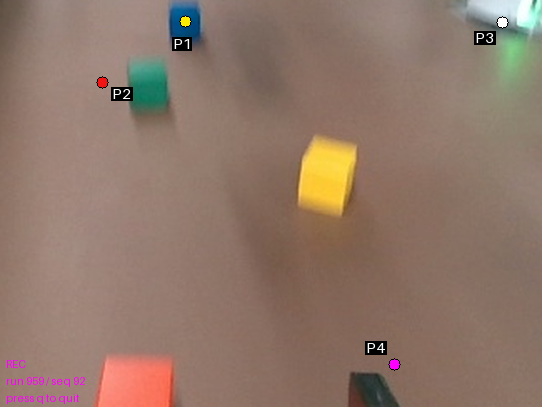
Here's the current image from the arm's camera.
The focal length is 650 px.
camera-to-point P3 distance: 115.3 cm
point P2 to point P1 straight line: 20.0 cm
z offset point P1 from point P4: 46.1 cm
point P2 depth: 88.0 cm
